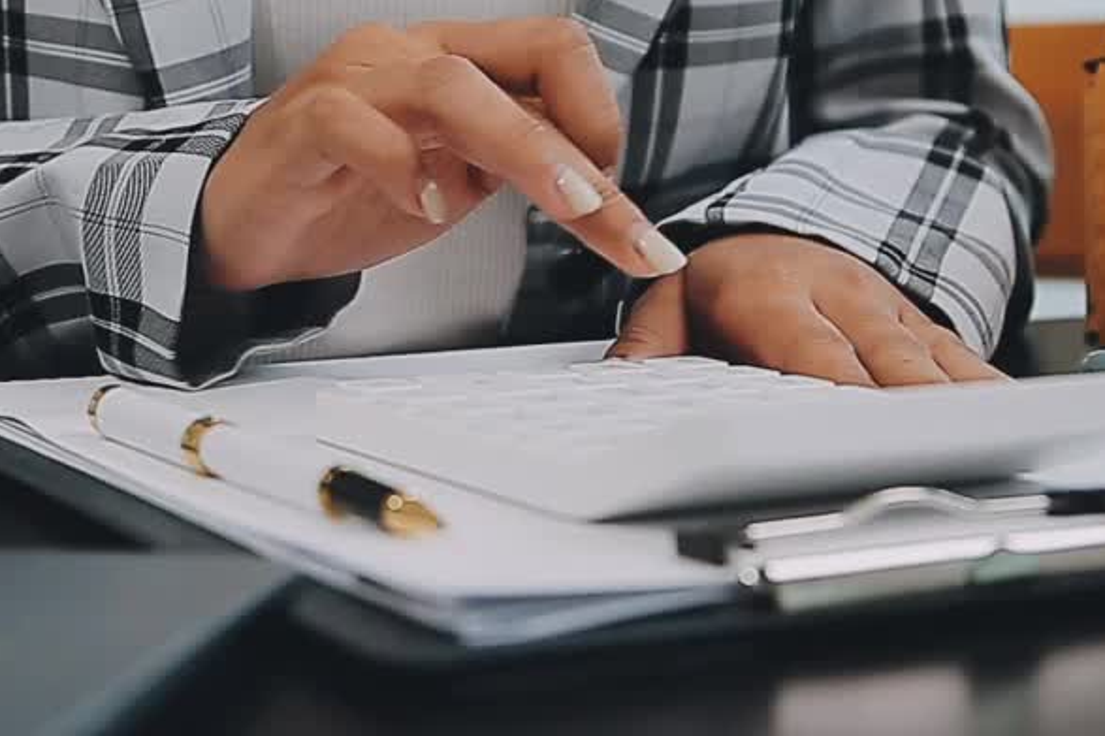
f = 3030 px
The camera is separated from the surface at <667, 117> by 1.182 metres.
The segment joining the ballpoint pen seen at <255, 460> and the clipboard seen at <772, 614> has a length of 0.141 metres.
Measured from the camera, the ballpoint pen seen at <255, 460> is 0.667 metres away.
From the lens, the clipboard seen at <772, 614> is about 0.569 metres away.
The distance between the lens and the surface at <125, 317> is 0.901 metres.
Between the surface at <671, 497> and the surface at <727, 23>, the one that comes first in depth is the surface at <671, 497>.
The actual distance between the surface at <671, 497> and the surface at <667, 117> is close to 0.573 metres.
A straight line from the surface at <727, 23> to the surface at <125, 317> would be 0.374 metres long.
